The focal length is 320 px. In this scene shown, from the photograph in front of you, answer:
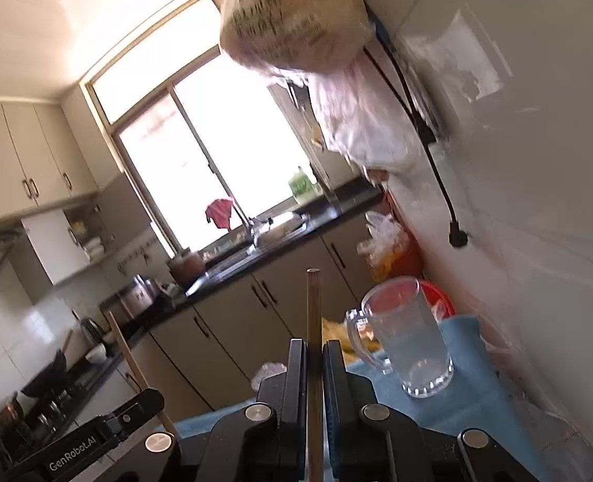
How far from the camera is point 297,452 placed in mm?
63

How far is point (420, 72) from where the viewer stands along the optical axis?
377mm

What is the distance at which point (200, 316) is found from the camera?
1.55 meters

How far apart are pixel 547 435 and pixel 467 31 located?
0.56 metres

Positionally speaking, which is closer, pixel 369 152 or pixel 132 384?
pixel 369 152

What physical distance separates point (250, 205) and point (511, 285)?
1749mm

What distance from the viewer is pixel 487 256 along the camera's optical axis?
1.587ft

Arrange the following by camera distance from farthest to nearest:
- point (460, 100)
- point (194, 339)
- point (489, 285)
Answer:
point (194, 339) → point (489, 285) → point (460, 100)

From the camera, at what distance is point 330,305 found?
1481mm

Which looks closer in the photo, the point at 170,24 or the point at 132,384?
the point at 132,384

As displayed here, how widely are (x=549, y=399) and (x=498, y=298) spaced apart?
0.722 feet

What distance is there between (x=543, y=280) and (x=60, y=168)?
7.725 feet

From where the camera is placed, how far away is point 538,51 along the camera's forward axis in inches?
6.08

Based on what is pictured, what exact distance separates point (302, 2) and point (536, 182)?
1.188 feet

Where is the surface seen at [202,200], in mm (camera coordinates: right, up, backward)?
(-623, 273, -2059)

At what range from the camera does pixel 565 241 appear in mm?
237

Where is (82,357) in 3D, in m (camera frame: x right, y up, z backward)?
(-1.294, -0.666, -1.513)

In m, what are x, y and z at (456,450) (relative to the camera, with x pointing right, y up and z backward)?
(0.037, -0.048, -0.055)

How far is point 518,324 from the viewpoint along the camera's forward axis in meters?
0.45

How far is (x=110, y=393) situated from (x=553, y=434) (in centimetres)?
153.1

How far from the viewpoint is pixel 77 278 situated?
185.6 cm

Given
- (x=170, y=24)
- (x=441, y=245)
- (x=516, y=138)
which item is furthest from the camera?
(x=170, y=24)

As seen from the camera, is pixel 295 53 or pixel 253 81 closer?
pixel 295 53
